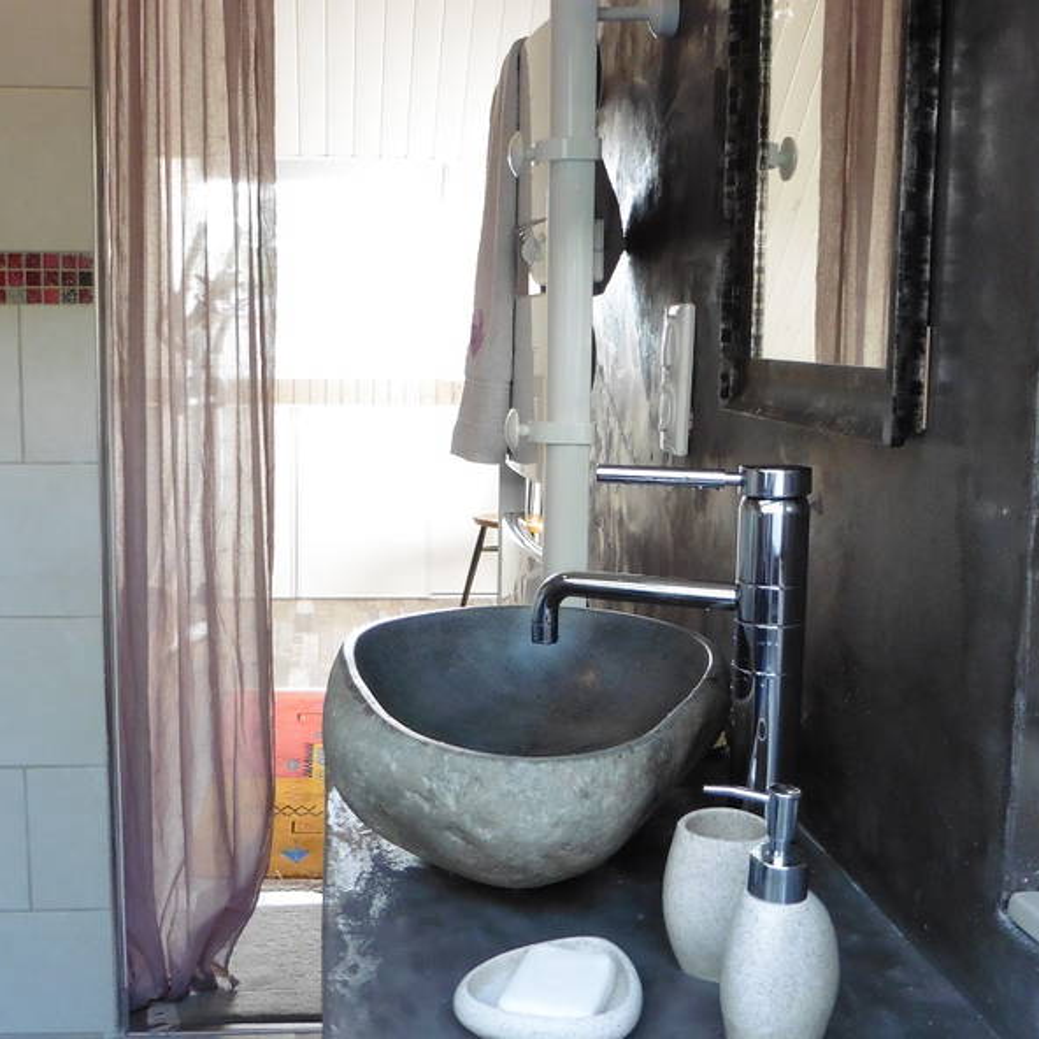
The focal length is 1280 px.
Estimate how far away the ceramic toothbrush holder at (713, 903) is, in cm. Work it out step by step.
Endpoints: (736, 808), (684, 973)
Real size ≈ 11.1 cm
Apparent size = √((736 - 684)² + (973 - 808)²) = 173 px
Depth = focal length · real size / apparent size = 1280 · 11.1 / 173 = 82.1 cm
